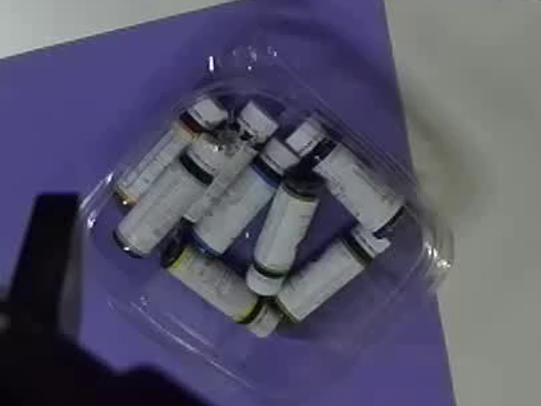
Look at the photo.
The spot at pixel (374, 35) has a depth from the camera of 563 mm.
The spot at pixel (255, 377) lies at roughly 613 mm from the camera.
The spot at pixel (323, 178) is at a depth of 559 mm.
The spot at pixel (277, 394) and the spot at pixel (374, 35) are 226 mm apart.
